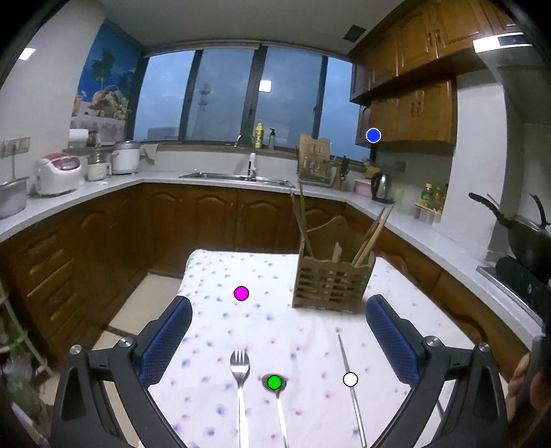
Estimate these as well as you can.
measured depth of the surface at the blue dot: 1534 mm
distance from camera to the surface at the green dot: 261 mm
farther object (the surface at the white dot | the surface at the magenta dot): the surface at the magenta dot
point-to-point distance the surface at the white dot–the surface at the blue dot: 1757 mm
